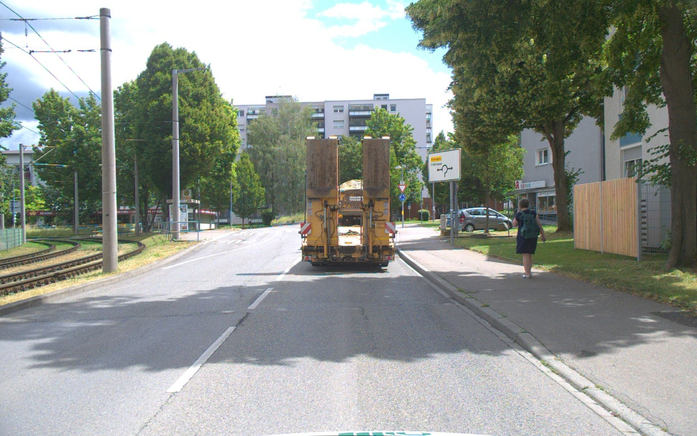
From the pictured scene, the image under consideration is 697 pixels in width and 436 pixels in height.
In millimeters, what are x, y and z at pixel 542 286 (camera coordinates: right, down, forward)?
(3631, 1324, 11323)

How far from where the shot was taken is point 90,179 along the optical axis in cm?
6419

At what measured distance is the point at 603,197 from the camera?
1637 cm

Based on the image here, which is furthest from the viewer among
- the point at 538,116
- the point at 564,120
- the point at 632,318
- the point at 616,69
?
the point at 564,120

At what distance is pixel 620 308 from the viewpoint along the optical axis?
8654 millimetres

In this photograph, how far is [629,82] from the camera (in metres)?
13.7

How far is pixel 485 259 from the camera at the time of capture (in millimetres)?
17737

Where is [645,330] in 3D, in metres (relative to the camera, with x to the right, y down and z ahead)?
(3.59, 1.36, 7.22)

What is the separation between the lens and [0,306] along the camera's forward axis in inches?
383

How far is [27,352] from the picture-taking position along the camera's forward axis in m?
6.61

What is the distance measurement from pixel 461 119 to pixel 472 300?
19560 mm

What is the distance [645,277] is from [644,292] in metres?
1.50

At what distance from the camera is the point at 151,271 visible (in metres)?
16.2

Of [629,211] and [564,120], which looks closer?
[629,211]

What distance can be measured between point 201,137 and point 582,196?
32888 millimetres

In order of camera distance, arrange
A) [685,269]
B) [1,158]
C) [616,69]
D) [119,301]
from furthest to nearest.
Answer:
[1,158]
[616,69]
[685,269]
[119,301]

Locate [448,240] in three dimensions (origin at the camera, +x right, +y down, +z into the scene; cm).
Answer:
(454, 120, 2829)

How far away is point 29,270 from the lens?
63.9 ft

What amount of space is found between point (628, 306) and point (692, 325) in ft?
4.92

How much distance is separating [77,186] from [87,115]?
25.6 ft

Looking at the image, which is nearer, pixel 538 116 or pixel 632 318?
pixel 632 318

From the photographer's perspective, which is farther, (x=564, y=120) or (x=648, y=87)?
(x=564, y=120)

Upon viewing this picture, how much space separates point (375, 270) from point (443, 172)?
395 inches
